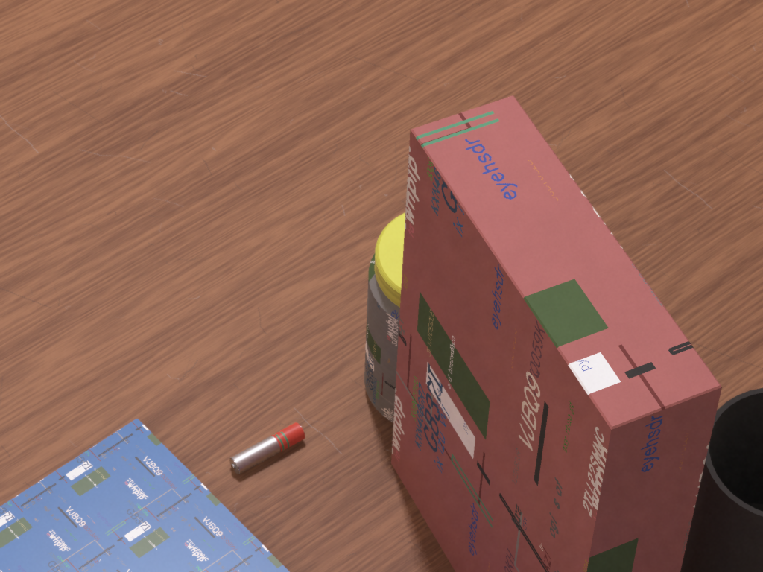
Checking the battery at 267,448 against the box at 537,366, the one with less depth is the box.
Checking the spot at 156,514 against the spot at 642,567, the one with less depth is the spot at 642,567.
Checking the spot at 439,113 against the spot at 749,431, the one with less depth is the spot at 749,431.
